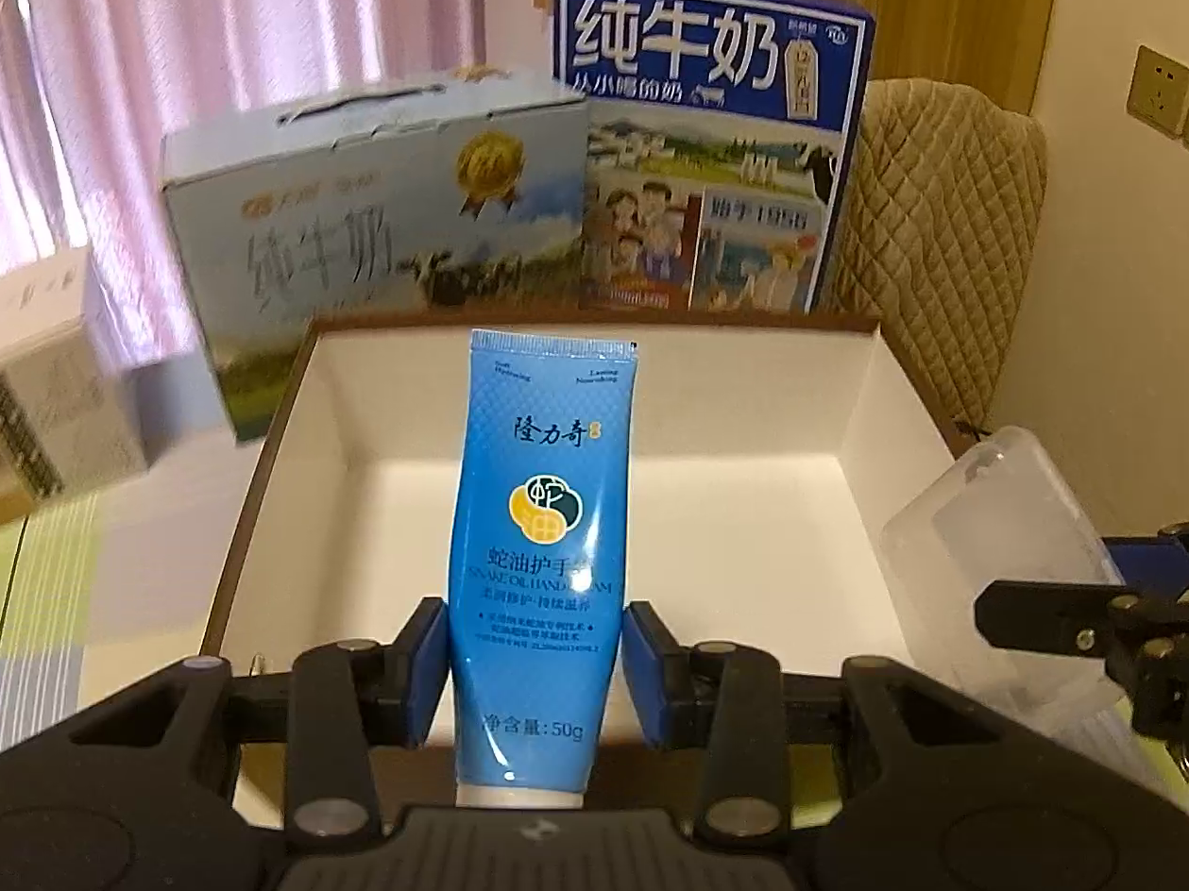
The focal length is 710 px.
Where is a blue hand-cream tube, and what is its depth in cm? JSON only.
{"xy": [542, 544], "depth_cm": 15.2}
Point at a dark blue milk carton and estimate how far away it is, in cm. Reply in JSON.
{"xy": [710, 157], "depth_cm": 47.7}
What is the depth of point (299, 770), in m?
0.067
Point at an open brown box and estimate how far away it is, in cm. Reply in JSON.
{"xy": [880, 449], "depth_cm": 39.6}
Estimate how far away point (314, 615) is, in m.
0.359
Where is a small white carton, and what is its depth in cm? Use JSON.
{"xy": [2, 402], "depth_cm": 35.4}
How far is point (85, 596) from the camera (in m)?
0.372
